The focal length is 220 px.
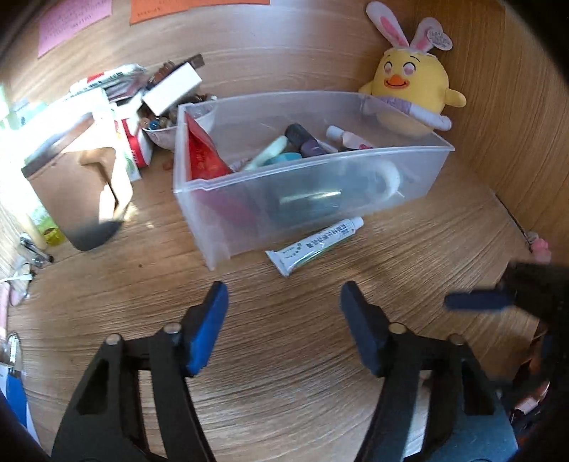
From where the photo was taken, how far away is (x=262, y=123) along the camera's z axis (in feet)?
0.81

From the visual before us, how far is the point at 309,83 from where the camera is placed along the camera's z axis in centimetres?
32.9

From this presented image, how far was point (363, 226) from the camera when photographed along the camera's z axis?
0.19 meters

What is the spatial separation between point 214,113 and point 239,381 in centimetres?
25.3

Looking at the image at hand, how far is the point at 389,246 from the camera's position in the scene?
0.18 m

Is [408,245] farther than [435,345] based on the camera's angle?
Yes

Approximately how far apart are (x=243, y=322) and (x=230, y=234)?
0.06 metres

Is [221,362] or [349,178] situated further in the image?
[349,178]

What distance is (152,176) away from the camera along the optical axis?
0.772 feet

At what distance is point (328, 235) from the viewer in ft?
0.55

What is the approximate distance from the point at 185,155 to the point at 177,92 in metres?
0.16

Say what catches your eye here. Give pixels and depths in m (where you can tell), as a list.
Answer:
- brown jar (78, 185)
- clear plastic bin (356, 210)
- yellow plush chick (413, 85): 0.247 m
- red packet (203, 156): 0.148 m

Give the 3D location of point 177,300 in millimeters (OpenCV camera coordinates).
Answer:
(-78, 51, 139)

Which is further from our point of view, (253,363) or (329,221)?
(329,221)

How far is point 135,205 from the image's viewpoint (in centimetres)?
20.1

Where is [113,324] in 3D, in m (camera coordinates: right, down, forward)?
(-0.132, 0.072, 0.118)

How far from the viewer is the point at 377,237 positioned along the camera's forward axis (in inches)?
7.25

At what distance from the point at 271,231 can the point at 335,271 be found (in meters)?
0.06
